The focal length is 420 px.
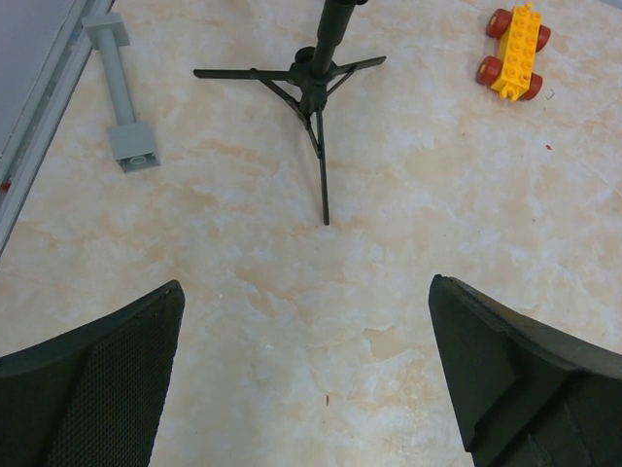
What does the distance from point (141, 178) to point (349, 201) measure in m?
0.187

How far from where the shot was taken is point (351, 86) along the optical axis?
1.388 ft

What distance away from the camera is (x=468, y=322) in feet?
0.353

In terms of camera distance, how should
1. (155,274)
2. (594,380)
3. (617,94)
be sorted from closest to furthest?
1. (594,380)
2. (155,274)
3. (617,94)

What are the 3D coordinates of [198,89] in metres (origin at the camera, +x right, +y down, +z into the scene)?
(-0.106, -0.135, 0.395)

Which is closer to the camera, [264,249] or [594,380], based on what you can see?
[594,380]

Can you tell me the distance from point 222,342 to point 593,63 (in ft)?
1.686

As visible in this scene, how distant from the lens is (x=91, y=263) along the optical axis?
0.344 m

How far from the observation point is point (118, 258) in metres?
0.349

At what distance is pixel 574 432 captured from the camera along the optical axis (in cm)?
6.8

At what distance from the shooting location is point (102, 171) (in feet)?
1.190

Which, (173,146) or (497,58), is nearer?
(173,146)

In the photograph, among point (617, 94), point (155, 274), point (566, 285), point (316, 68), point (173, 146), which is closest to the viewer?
point (316, 68)

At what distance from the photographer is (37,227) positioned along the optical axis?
344 mm

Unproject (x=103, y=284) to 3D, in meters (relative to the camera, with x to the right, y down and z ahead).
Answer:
(-0.170, 0.042, 0.342)

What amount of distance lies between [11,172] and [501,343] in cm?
40.0

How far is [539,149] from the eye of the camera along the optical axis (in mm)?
444

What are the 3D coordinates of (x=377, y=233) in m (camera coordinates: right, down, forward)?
(0.062, 0.001, 0.391)

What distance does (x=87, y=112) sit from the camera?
37.2 cm

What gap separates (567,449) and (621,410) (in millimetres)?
17

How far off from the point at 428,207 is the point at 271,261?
0.526ft

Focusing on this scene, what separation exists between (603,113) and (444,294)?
477 millimetres
